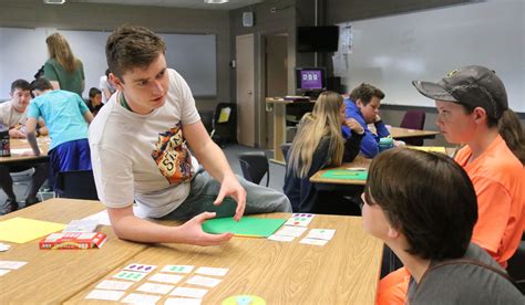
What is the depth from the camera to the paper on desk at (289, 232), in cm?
181.1
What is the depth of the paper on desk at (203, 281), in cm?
139.2
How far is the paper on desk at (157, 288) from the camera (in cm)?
135.0
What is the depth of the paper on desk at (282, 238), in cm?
173.9
